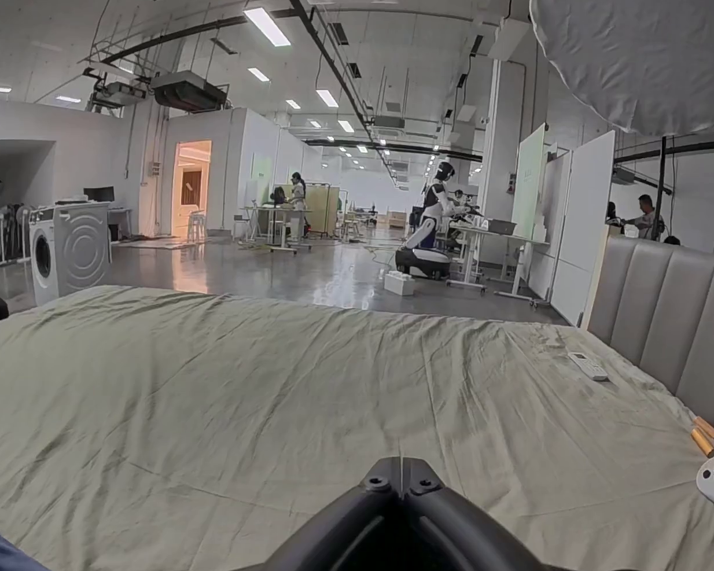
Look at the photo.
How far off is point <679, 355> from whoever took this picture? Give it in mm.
496
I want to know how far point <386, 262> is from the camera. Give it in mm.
5205
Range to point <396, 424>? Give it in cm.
46.3
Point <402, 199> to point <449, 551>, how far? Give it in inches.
294.0
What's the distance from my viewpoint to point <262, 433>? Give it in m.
0.423
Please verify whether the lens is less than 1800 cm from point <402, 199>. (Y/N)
Y
